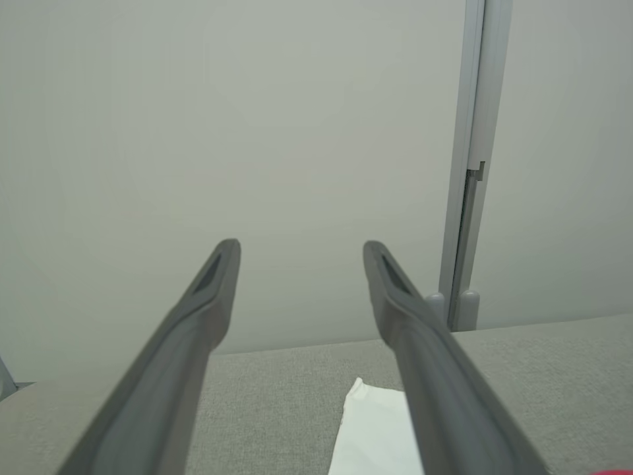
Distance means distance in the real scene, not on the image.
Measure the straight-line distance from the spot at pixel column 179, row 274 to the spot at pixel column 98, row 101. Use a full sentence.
The direct distance between the spot at pixel column 179, row 274 and the spot at pixel column 98, row 101 works out to 0.323 metres.
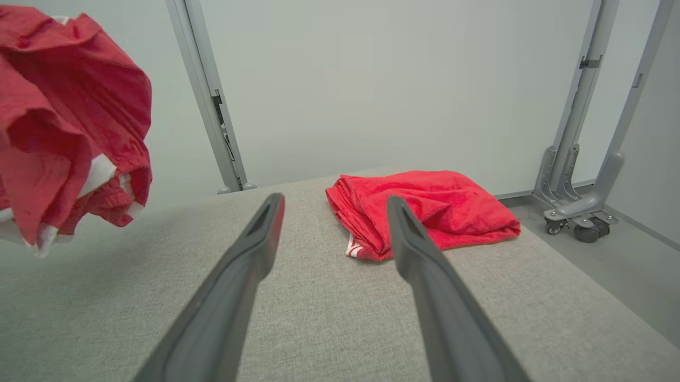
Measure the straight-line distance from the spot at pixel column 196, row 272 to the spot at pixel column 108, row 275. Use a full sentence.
The direct distance between the spot at pixel column 196, row 272 and the spot at pixel column 108, row 275 works out to 0.105 metres.
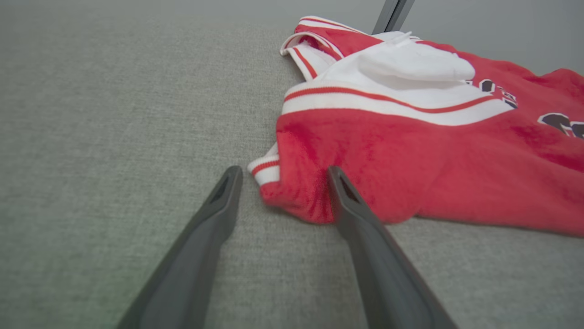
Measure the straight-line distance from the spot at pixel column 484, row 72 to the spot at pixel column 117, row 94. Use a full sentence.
The direct distance between the spot at pixel column 484, row 72 and the spot at pixel column 117, row 94 works out to 0.289 metres.
